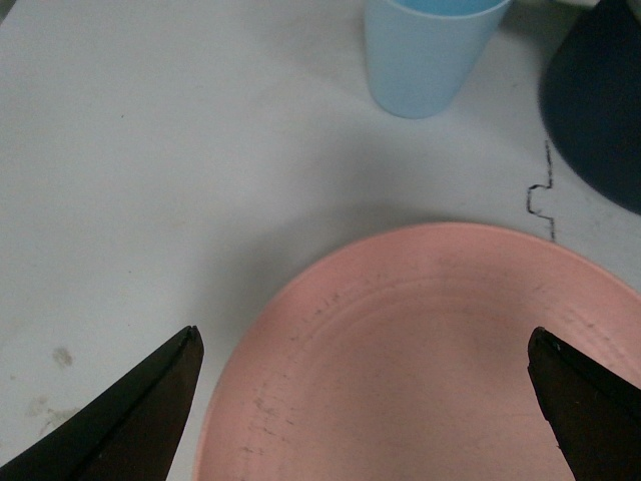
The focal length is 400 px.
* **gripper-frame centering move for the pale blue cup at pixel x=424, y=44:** 4.1 cm to the right and 5.8 cm up
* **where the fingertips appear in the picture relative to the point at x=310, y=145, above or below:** below
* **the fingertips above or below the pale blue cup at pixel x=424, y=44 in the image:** below
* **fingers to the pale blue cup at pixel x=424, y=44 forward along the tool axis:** 13.5 cm
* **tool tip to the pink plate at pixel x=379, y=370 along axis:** 6.0 cm
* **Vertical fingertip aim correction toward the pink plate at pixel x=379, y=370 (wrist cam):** down
